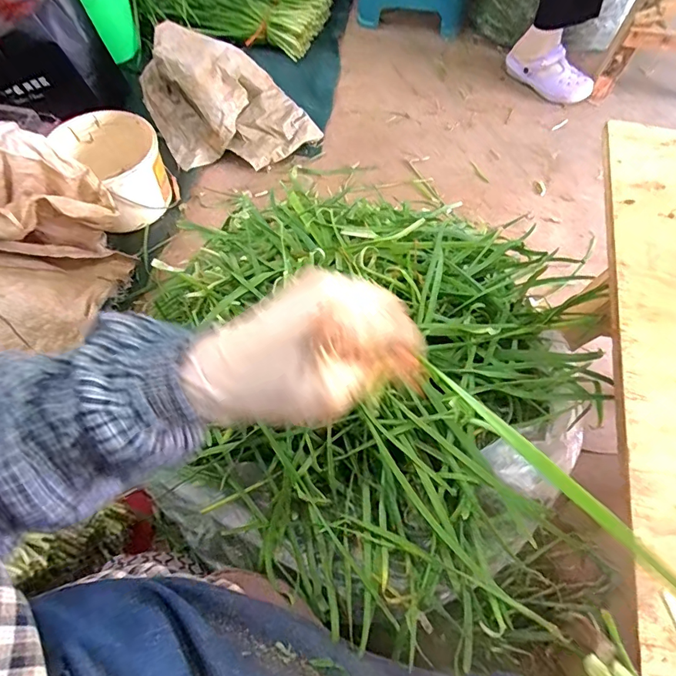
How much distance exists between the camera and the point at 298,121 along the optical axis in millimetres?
1042

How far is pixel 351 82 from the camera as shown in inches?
46.78

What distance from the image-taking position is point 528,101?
45.87 inches

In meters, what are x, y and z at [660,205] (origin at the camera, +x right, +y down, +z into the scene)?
(0.275, -0.113, 0.384)

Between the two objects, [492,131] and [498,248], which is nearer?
[498,248]

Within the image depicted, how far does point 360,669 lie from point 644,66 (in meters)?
1.485

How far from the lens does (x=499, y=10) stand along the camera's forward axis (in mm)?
1187

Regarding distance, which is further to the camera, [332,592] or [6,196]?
[6,196]

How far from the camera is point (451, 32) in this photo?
124.2cm

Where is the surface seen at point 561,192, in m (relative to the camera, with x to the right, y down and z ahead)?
(0.515, -0.335, 1.038)

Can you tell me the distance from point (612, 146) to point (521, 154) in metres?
0.752

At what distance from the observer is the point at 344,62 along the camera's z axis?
1.215 m

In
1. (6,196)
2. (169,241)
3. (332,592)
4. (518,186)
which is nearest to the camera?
(332,592)

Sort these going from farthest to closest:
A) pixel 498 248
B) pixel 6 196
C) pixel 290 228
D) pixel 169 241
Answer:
pixel 169 241, pixel 6 196, pixel 498 248, pixel 290 228

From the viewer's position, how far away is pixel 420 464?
0.407 m

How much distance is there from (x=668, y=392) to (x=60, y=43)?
2.947 feet

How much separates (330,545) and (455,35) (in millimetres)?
1360

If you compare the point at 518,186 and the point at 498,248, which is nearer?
the point at 498,248

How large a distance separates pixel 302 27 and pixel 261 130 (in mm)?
355

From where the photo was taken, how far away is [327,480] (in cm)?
45.0

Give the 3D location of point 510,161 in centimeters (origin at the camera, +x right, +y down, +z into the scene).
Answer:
(41.2, -42.1, 107.6)

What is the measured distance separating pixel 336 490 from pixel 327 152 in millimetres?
854

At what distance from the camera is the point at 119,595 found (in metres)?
0.314
